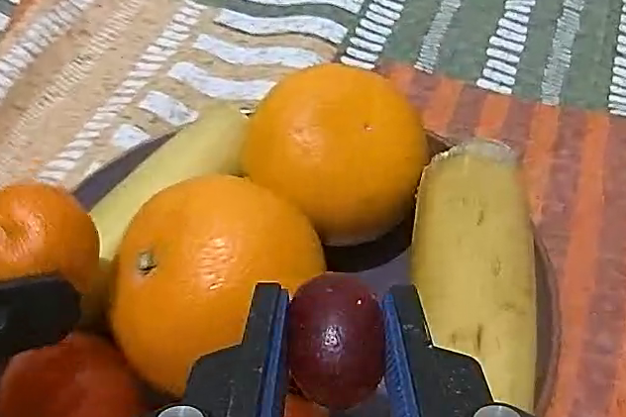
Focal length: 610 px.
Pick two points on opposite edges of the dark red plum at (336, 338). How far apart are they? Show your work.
Actual span ≈ 2.7 cm
Edges: (336, 274), (336, 411)
Span in the image = 411 − 274 = 137 px
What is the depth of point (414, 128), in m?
0.205
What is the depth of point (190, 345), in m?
0.147
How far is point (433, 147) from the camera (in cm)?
23.0
